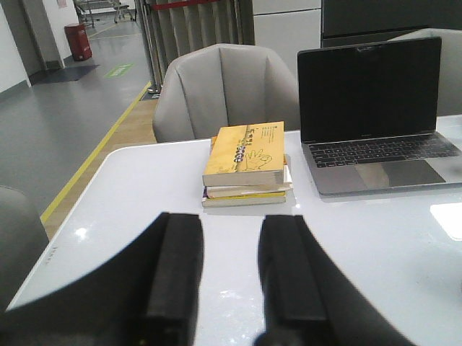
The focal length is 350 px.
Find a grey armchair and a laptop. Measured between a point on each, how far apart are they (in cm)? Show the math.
Grey armchair: pixel (219, 86), depth ~ 115.1 cm
Laptop: pixel (371, 140), depth ~ 79.4 cm
Difference in the image plane ~ 40.2 cm
Depth difference = 115.1 - 79.4 = 35.7 cm
Distance = sqrt(difference in the image plane**2 + depth difference**2) = sqrt(40.2**2 + 35.7**2) = 53.8 cm
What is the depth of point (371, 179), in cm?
65.9
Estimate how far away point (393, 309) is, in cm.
43.1
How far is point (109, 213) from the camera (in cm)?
66.9
